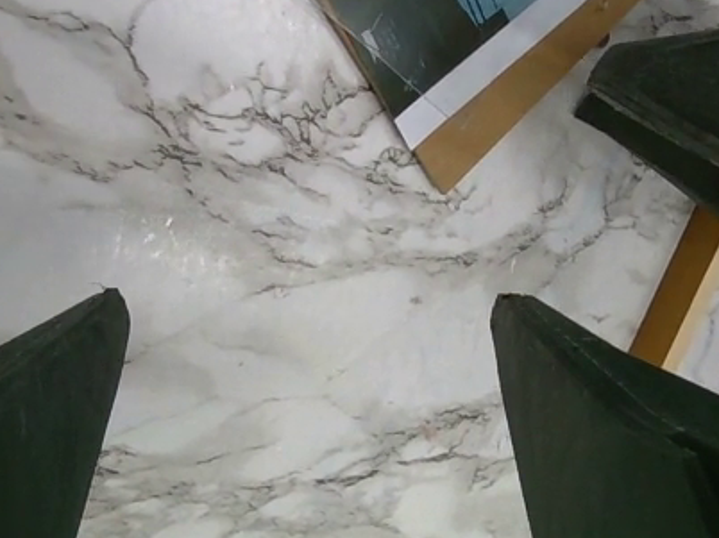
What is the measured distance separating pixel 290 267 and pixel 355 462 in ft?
0.323

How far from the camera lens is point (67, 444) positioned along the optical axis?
11.6 cm

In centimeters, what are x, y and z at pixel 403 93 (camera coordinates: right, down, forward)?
(1.6, -6.2, 24.6)

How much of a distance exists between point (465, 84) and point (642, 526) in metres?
0.200

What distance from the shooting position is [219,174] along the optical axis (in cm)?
22.3

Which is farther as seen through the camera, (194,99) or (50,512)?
(194,99)

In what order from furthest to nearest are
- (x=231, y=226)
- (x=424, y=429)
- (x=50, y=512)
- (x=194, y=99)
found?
(x=424, y=429), (x=231, y=226), (x=194, y=99), (x=50, y=512)

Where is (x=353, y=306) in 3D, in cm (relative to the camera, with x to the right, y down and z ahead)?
(-0.3, 1.4, 27.0)

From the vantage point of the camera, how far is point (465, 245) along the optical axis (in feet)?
0.949

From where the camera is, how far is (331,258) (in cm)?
25.7

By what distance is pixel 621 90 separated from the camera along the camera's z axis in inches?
8.31

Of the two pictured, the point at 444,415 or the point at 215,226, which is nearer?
the point at 215,226

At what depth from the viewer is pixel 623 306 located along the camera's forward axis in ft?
1.181

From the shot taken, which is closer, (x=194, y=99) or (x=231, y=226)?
(x=194, y=99)

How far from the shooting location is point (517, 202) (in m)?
0.296

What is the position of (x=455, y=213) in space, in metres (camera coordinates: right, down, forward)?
(0.038, -0.022, 0.280)

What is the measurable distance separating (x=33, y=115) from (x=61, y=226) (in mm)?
33

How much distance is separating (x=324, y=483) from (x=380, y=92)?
0.527 feet

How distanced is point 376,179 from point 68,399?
0.159 meters

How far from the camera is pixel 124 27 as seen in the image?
0.193 m

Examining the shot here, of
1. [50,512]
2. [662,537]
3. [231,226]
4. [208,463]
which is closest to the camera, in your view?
[662,537]

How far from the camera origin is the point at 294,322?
0.258 meters

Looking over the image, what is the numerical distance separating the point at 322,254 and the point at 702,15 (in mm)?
212
